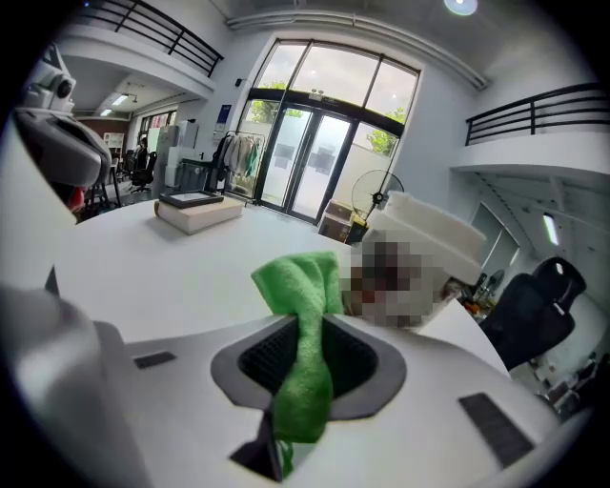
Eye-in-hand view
**Question:** what is distance of the cloth at column 302, row 325 to the camera
**Answer:** approx. 0.10 meters

**Question:** Where along the depth axis is point column 261, row 151, counting from the camera?
**Answer:** approx. 2.76 meters

**Question:** I'd like the distance from the camera to point column 292, row 130.
**Answer:** approx. 2.57 meters

**Question:** How far is point column 221, row 123 from me, looking through this camera?
**Answer:** approx. 2.38 meters

**Question:** So how far is point column 260, row 242 from the cloth at column 302, row 325?
**Answer:** approx. 0.30 meters

**Question:** nearer the camera? point column 339, row 199 or point column 210, row 266
**Answer:** point column 210, row 266

**Question:** From the camera, how far is point column 356, row 228?
**Answer:** approx. 2.57 meters

**Question:** What is the distance between the camera and point column 260, row 242?
**Answer:** approx. 0.36 meters

